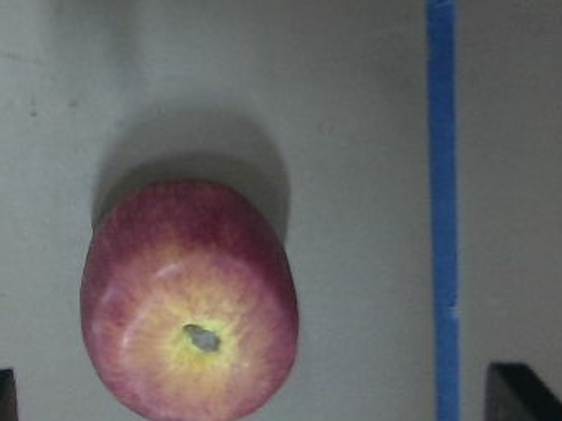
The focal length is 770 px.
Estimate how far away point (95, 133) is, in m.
0.276
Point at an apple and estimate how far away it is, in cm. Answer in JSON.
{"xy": [188, 295], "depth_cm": 23.0}
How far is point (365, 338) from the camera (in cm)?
30.6
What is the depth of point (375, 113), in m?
0.275
